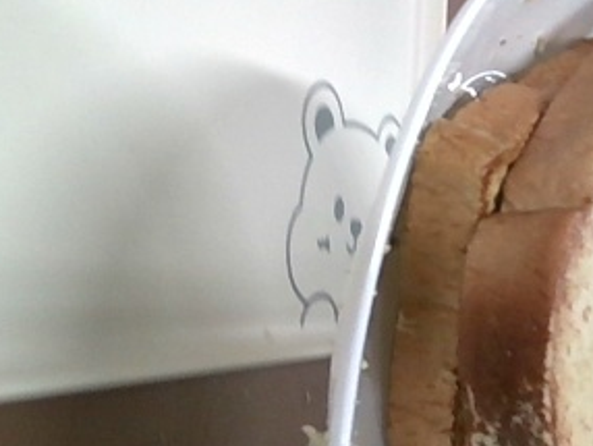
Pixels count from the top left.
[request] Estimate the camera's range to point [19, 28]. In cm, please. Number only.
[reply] 20
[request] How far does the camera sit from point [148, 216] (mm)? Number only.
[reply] 244
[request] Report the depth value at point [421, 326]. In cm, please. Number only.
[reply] 17
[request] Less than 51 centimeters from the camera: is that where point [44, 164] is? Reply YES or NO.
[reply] YES
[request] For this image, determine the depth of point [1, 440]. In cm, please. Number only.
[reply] 20
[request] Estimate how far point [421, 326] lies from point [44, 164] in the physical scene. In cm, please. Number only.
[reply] 11
